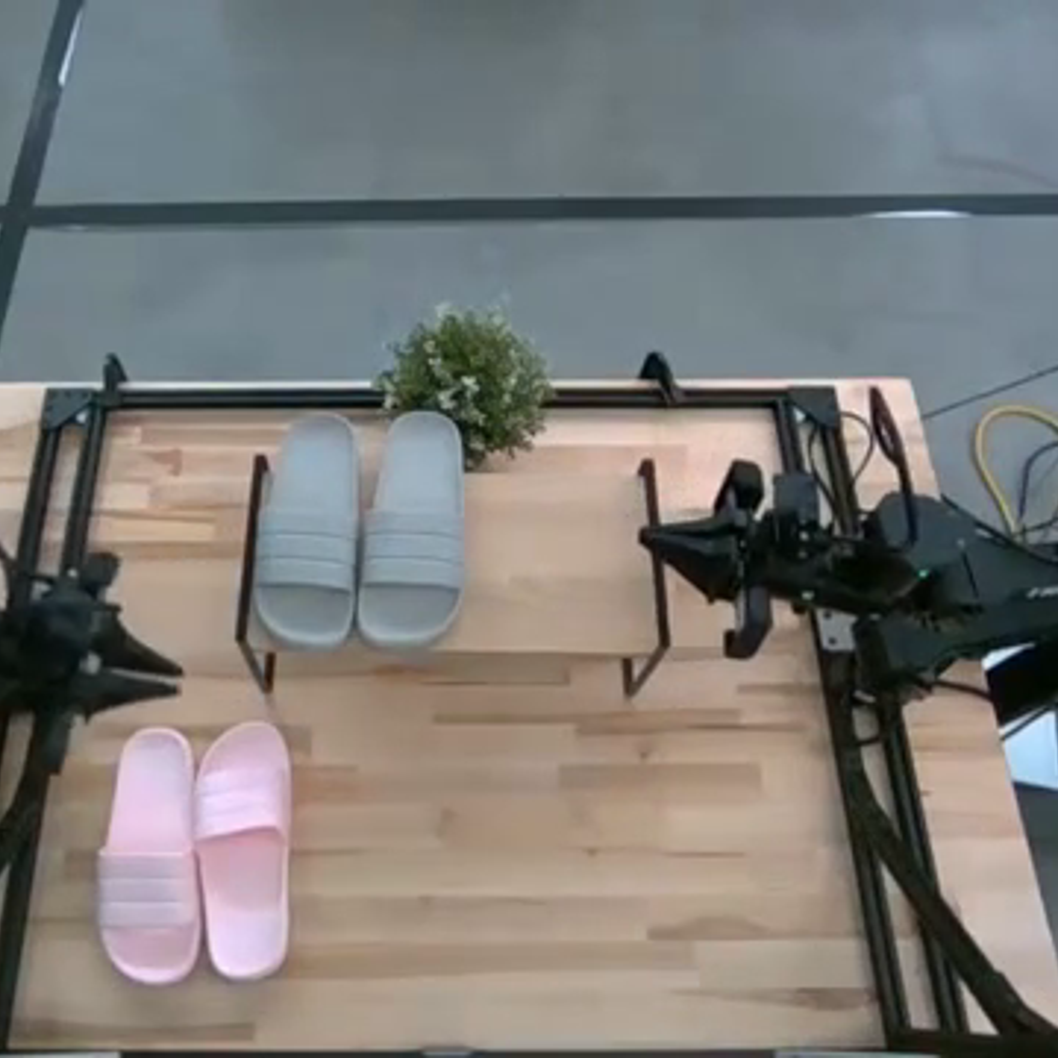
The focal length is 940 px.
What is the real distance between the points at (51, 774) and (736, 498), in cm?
60.7
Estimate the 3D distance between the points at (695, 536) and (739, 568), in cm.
4.6
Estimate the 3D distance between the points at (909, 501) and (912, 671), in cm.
28.4
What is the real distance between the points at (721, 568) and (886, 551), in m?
0.117
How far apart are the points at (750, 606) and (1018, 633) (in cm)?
35.2
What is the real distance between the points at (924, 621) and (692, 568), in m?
0.200
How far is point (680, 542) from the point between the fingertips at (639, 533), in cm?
3.5
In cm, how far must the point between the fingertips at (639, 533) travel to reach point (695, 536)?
4.6
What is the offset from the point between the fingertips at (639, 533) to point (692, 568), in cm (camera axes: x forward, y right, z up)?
-0.7, 4.2, -2.9
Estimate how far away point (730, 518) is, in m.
0.753
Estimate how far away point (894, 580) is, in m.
0.692
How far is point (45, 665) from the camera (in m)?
0.719
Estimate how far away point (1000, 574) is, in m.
0.738
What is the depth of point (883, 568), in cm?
69.0
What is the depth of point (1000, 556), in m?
0.745
